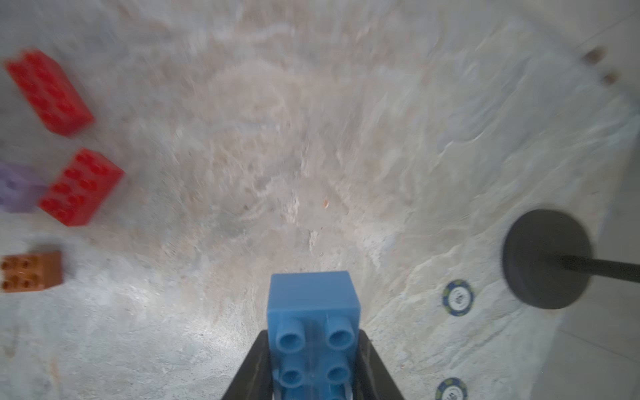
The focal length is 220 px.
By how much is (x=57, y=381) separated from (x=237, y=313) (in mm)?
182

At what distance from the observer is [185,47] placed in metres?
0.236

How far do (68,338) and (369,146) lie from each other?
14.25 inches

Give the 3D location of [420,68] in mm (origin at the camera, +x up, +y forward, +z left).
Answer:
(159, 266, -131)

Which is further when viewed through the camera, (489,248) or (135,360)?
(489,248)

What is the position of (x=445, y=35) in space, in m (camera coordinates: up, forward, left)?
(0.197, 0.270, -0.162)

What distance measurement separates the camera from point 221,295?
23.9cm

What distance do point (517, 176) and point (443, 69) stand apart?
154 mm

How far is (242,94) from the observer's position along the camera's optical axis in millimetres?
242

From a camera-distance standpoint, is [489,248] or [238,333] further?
[489,248]

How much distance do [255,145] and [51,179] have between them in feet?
0.653

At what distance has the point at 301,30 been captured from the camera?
0.819 feet

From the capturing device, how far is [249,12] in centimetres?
24.3

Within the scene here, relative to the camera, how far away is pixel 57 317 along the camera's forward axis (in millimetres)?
221

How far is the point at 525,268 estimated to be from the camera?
0.264 metres

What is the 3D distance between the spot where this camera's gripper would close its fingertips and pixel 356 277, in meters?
0.170

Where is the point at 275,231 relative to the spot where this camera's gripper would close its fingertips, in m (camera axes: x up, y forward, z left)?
(0.030, 0.150, 0.039)

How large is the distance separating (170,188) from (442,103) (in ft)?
1.053

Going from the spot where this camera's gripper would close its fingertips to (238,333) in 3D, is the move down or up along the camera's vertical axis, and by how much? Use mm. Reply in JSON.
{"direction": "down", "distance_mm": 71}

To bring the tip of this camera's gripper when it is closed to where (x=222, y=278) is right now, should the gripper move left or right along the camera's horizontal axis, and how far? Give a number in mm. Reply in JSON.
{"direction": "left", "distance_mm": 94}

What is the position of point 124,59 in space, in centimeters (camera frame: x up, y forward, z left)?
(14.6, 22.9, 18.9)

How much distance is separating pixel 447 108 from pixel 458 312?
0.228 meters

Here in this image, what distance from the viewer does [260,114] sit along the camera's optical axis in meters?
0.244

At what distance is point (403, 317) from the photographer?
0.864 ft

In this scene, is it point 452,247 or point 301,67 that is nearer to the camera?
point 301,67
